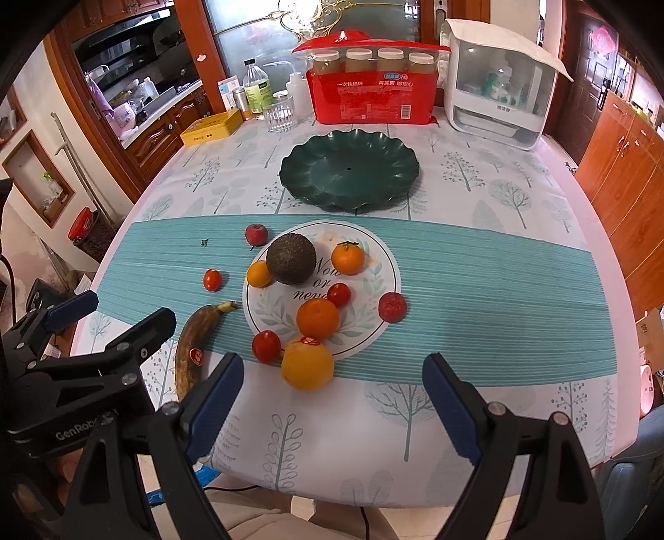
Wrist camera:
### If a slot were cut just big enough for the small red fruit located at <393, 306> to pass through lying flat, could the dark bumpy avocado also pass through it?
No

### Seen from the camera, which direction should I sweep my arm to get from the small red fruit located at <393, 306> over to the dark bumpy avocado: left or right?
Left

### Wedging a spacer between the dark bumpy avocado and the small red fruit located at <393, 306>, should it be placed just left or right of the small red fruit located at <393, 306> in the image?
Left

